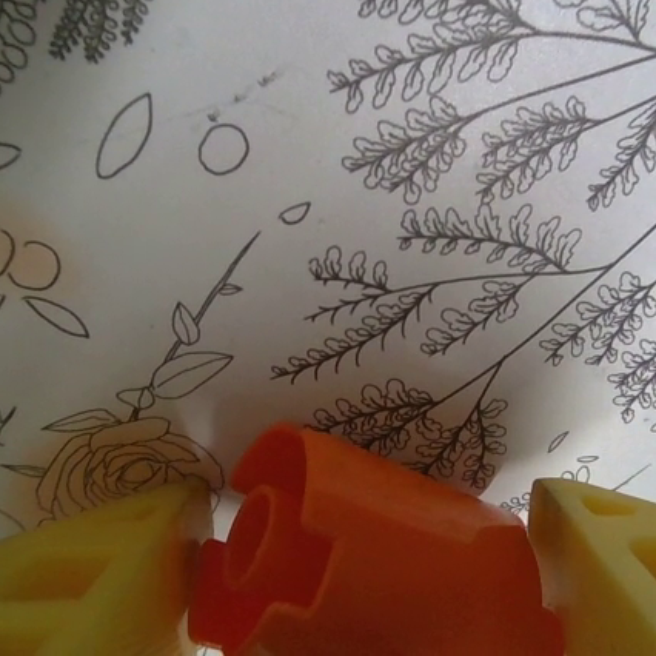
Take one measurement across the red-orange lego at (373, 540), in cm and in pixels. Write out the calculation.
Real size ~ 4.2 cm
Edge pixels: (228, 540), (527, 540)
Size in the image = 527 - 228 = 299 px
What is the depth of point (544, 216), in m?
0.08
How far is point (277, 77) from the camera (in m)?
0.07
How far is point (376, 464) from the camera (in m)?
0.09
